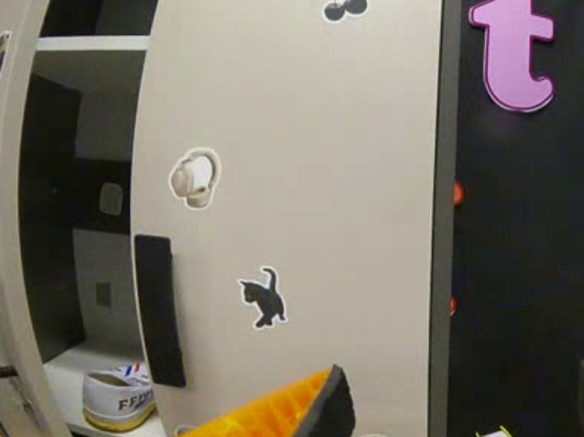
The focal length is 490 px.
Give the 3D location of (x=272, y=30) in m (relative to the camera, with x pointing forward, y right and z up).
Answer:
(0.350, -0.023, 0.167)

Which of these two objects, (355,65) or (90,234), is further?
(90,234)

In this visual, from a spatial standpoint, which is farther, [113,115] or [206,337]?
[113,115]

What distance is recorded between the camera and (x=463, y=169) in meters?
0.78

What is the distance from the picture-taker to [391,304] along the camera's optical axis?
1.203 ft

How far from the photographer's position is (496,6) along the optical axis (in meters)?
0.74

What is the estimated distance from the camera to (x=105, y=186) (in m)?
0.70

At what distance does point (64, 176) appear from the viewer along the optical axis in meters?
0.68

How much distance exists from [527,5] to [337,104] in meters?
0.67

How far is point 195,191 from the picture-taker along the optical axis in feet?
1.20

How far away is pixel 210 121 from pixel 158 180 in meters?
0.07

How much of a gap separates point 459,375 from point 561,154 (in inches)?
20.86

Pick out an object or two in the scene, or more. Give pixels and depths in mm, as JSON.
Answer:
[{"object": "pale shoe cabinet", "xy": [290, 198], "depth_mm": 361}, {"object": "white shoe", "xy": [120, 399], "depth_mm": 512}]

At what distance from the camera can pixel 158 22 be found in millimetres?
357

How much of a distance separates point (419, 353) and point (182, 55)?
0.34 meters

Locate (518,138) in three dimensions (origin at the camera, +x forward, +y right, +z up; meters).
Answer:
(0.776, 0.412, 0.165)

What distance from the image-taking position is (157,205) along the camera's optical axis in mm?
367

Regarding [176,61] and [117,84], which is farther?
[117,84]
